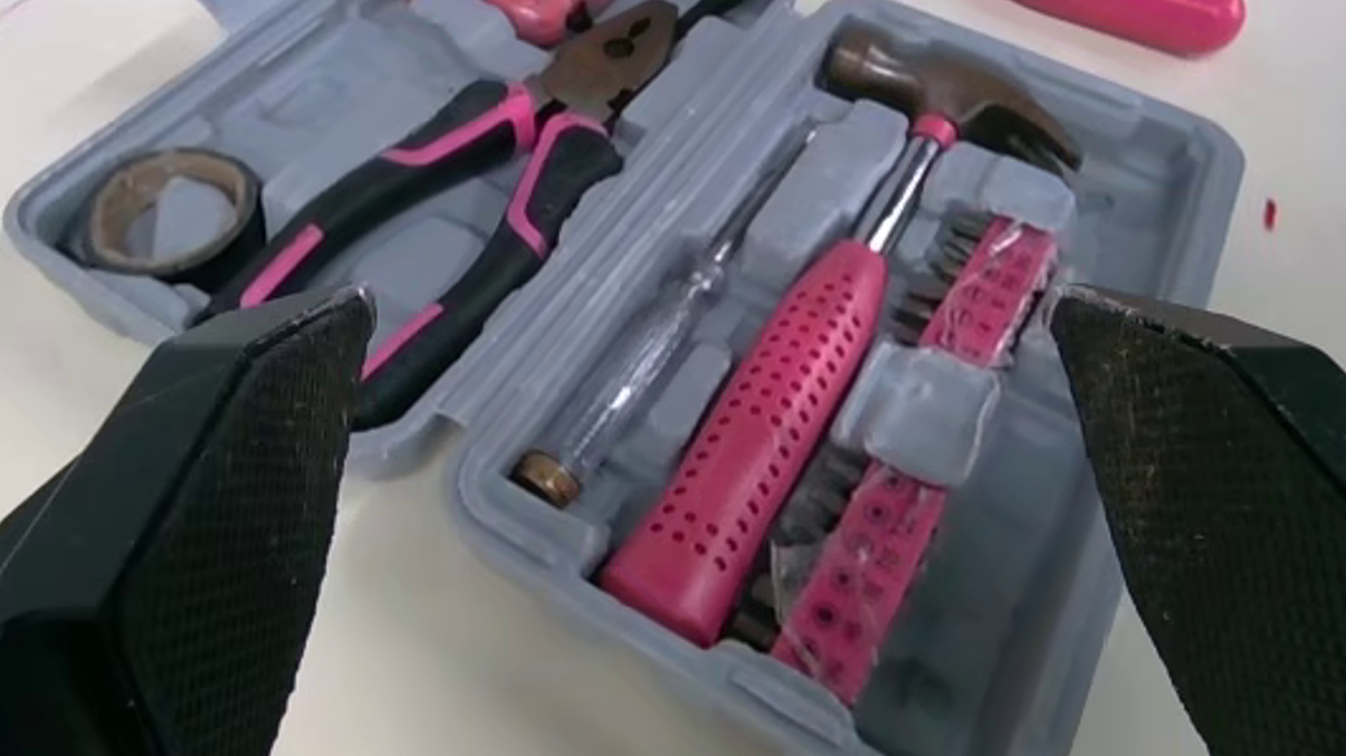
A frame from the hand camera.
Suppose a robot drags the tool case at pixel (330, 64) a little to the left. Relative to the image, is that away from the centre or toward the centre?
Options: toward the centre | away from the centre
away from the centre
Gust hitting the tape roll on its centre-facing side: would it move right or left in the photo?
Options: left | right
left
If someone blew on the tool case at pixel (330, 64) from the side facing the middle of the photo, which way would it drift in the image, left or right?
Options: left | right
left
